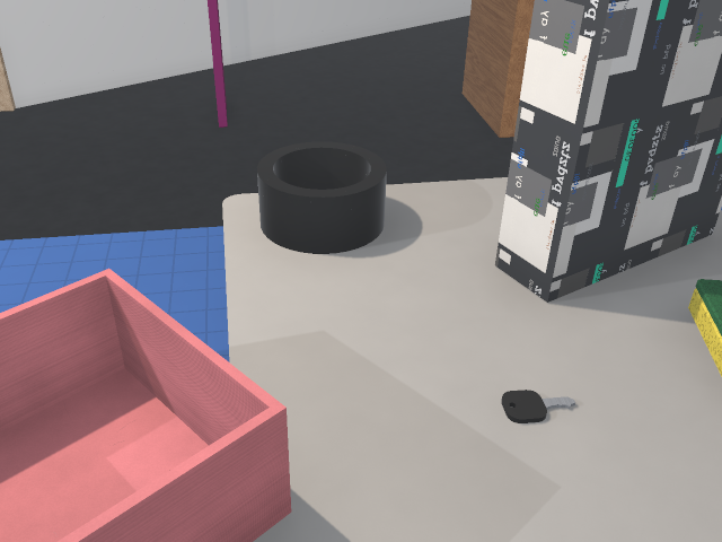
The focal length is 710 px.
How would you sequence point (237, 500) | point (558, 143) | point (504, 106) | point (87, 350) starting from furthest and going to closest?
1. point (504, 106)
2. point (558, 143)
3. point (87, 350)
4. point (237, 500)

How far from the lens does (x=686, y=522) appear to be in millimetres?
341

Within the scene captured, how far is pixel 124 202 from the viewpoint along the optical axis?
237.4cm

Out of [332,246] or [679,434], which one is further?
[332,246]

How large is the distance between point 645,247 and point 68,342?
40.0cm

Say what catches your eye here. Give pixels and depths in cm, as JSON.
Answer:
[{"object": "key", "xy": [530, 405], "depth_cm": 40.1}]

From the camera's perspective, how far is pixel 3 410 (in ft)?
1.221

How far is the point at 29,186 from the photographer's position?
2.454 meters

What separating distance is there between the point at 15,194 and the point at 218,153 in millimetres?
727

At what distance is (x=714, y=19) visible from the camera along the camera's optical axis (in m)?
0.438

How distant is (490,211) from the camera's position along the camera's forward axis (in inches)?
23.58

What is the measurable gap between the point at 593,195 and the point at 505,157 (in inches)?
92.91

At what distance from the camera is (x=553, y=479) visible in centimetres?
36.1

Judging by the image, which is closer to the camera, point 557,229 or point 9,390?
point 9,390

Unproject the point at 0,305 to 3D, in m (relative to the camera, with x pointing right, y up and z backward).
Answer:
(-0.242, -0.023, -0.477)

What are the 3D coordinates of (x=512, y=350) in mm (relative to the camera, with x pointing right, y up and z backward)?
(95, -50, -446)

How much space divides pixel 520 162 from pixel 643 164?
3.21 inches

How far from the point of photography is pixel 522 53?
2.726m
